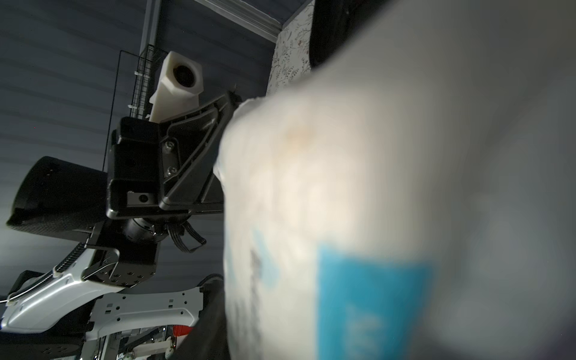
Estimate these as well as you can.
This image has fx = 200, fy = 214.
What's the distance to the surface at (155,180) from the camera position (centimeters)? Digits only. 15.7
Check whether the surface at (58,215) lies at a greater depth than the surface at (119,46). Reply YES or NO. NO
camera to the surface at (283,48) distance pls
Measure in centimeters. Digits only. 63.2
